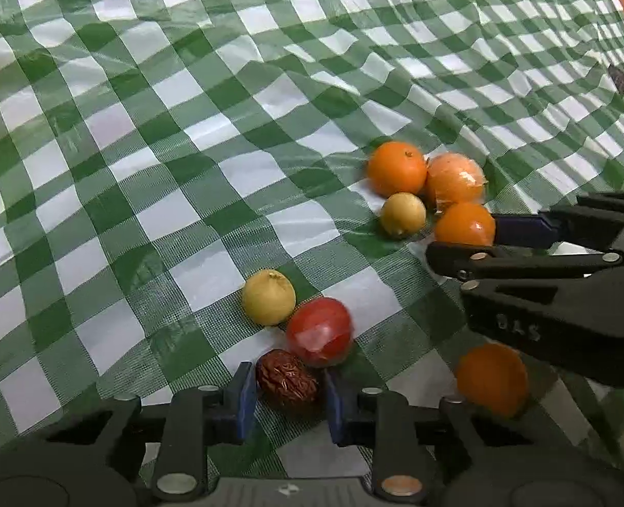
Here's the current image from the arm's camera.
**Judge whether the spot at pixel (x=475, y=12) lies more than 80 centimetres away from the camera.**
Nope.

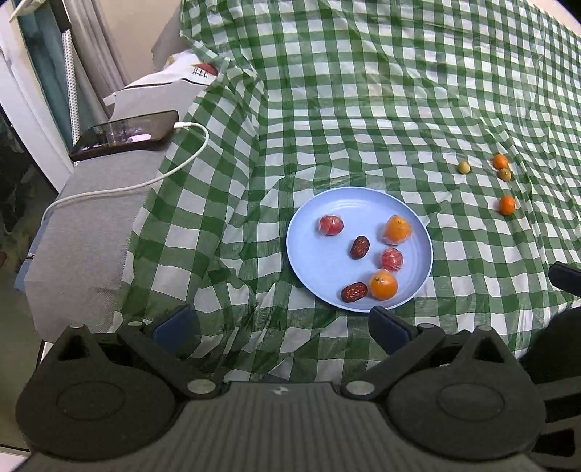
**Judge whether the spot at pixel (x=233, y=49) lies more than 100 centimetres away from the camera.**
Nope.

